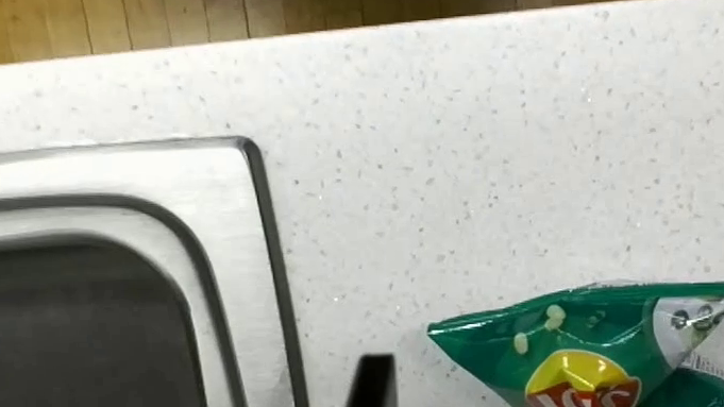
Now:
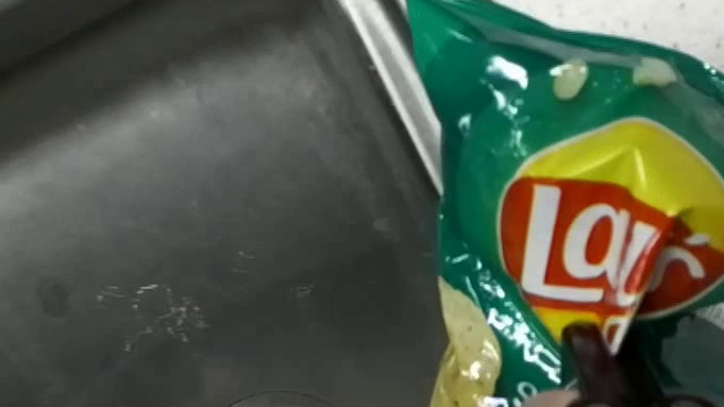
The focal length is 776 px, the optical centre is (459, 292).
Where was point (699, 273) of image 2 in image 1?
moved
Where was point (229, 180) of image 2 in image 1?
[93, 383]
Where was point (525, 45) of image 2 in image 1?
moved
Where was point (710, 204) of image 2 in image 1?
moved
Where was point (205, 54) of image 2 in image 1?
[110, 286]
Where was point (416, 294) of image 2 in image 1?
out of view
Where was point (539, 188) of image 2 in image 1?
moved
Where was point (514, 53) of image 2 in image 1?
moved
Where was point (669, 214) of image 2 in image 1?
moved
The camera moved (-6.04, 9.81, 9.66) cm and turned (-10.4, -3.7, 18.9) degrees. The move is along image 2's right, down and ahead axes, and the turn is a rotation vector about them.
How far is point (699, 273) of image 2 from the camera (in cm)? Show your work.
Same point in image 1: it moved, so can't triangulate
Estimated depth ≈ 15.3 cm
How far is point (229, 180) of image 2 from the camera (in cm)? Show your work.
Same point in image 1: (93, 383)
Lens distortion: small
Without the rotation = (93, 383) rotated by (10.4, 3.7, -18.9) degrees = (182, 344)
Parallax in y = 344 - 180 = 164 px
Pixels from centre = 344 - 292 = 52 px
Depth = (focal length · move down - pixels from centre · move ahead) / parallax = (776 · 9.81 - 52 · 9.66) / 164 = (7612.56 - 502.32) / 164 = 7110.24 / 164 = 43.4 cm
